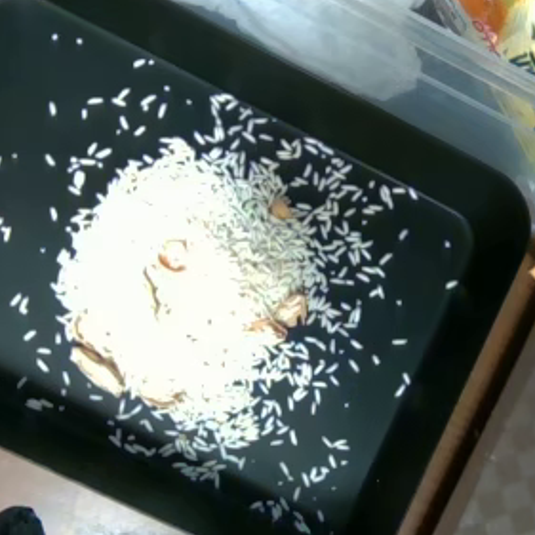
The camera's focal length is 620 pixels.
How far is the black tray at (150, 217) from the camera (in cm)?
25.8
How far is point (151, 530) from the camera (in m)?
0.28
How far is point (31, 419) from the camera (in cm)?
26.9
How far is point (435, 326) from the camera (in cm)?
29.3
